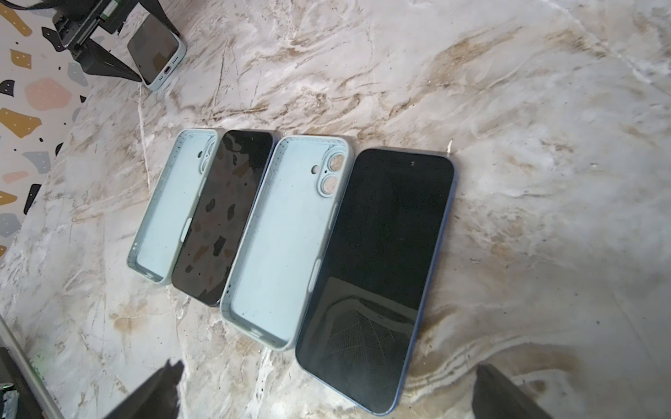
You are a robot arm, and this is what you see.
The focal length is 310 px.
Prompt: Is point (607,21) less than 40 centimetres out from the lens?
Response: yes

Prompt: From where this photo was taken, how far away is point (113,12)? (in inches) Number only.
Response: 13.6

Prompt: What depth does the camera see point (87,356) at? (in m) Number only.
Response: 0.307

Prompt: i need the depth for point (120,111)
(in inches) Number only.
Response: 17.4

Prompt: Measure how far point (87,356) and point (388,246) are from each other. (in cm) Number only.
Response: 32.9

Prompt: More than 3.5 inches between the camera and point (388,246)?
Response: yes

